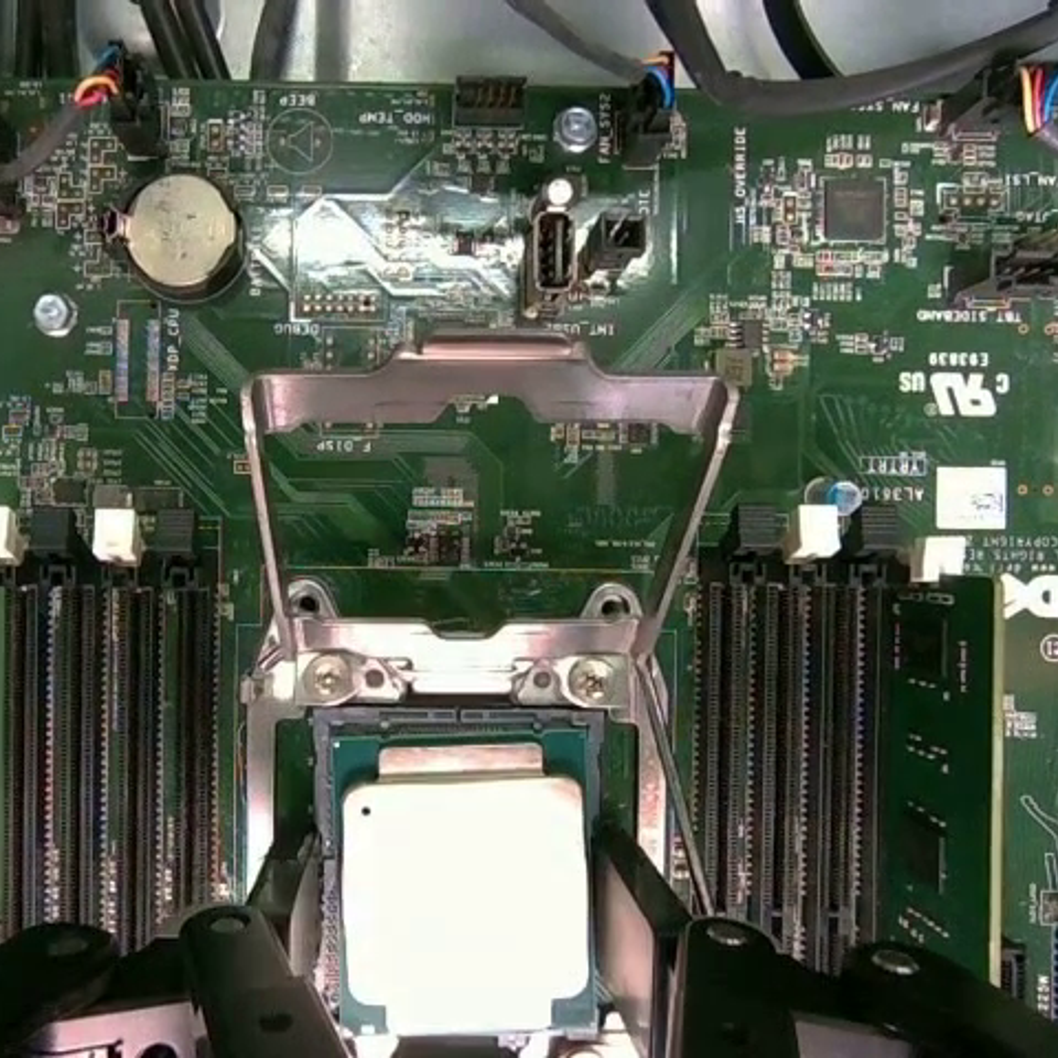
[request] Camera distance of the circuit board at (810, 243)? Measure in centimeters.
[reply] approx. 16.0cm
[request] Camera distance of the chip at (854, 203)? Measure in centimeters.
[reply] approx. 15.9cm
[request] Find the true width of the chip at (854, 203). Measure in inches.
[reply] approx. 0.4in
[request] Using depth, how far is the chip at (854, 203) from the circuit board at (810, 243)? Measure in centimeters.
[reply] approx. 1.1cm
